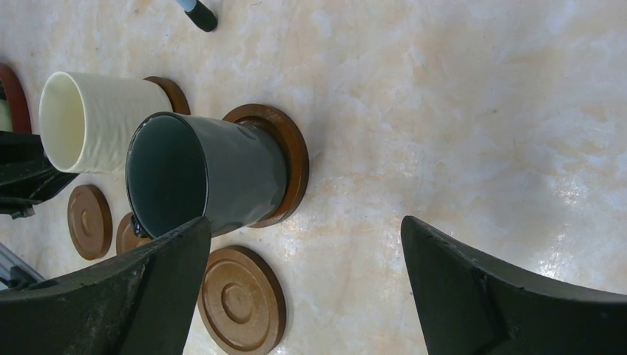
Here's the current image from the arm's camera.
### Would you say the point at (463,302) or the point at (553,148) is farther from the camera?
The point at (553,148).

### Would you say the point at (34,85) or the point at (248,189) is farther from the camera?
The point at (34,85).

### Would you say the point at (291,107) or the point at (27,118) is farther from the camera?
The point at (27,118).

### So is the point at (347,259) further from the camera than 370mm, would you say? Return a boolean.
False

### How much is the distance from the point at (34,85) to the point at (27,118)?
62mm.

### What distance is there between the point at (248,189) and the point at (463,302)?
158mm.

